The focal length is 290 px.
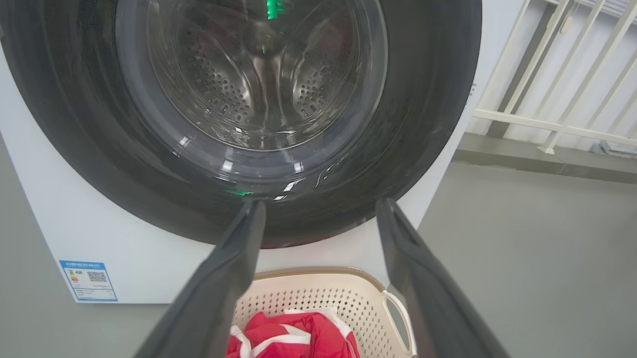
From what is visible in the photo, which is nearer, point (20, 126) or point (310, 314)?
point (20, 126)

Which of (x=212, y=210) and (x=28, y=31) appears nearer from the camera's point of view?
(x=28, y=31)

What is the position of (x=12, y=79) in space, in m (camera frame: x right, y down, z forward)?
(-0.341, -0.109, 0.294)

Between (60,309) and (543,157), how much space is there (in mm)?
1881

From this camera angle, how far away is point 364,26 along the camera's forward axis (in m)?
0.314

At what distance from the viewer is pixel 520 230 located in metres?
0.989

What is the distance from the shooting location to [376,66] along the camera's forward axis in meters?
0.335

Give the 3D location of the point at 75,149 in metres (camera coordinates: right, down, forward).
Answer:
(-0.278, -0.034, 0.319)

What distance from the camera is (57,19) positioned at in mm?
254

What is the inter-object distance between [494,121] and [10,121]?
1777 millimetres

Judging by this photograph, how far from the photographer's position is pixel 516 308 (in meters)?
0.709

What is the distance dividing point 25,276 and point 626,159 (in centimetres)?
258.4

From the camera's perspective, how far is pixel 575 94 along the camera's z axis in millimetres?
1319

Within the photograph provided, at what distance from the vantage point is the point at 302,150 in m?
0.417

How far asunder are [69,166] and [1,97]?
105mm

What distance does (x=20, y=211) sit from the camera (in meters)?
0.674

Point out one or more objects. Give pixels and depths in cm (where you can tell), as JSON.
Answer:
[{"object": "clothes", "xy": [296, 349], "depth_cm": 44.0}, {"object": "perforated drum", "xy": [249, 79]}, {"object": "basket", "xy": [320, 299], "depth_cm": 55.6}]

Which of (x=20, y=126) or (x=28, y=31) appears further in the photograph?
(x=20, y=126)
